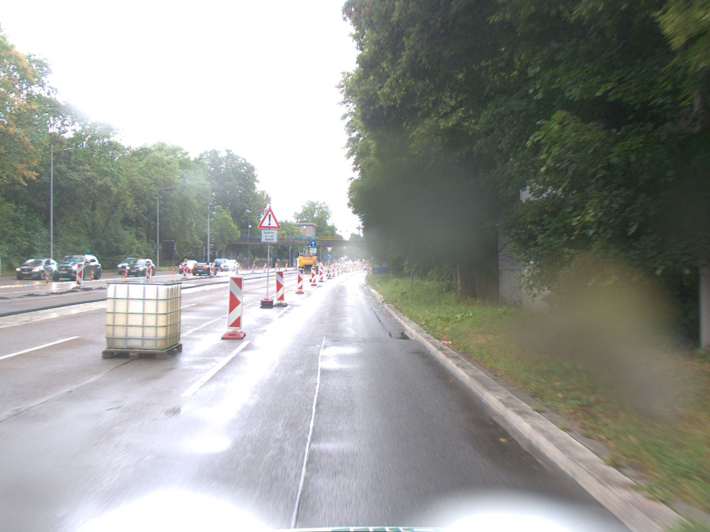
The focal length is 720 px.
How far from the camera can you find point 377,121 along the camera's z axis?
21683 millimetres

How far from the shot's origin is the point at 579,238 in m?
11.6

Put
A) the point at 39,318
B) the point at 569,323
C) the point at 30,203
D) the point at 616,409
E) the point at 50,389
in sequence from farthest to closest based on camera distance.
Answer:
the point at 30,203, the point at 39,318, the point at 569,323, the point at 50,389, the point at 616,409

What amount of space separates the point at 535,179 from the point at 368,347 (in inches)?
166

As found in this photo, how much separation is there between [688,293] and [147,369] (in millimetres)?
8398

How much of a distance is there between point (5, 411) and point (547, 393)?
5751 mm

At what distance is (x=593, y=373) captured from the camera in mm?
8214

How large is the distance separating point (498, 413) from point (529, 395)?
0.51 metres

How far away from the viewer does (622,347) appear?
10.5m

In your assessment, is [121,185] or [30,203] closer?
[30,203]

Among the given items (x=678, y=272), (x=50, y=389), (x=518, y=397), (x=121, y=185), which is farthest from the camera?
(x=121, y=185)

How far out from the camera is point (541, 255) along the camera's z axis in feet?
39.5

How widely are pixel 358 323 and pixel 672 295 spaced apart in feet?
30.3

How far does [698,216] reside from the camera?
9912 millimetres

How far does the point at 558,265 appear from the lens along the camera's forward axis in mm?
11521

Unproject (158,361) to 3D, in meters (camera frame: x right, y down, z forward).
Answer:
(-3.11, 1.44, 11.34)

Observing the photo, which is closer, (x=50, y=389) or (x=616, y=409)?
(x=616, y=409)

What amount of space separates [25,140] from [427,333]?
3950 cm

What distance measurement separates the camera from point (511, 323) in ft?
48.1

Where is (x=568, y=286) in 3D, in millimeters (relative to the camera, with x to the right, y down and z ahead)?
(3338, 309, 11229)

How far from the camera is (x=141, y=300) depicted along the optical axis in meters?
11.5

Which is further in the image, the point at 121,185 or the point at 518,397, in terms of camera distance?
the point at 121,185

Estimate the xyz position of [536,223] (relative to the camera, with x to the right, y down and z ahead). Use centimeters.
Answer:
(301, -68, 1192)
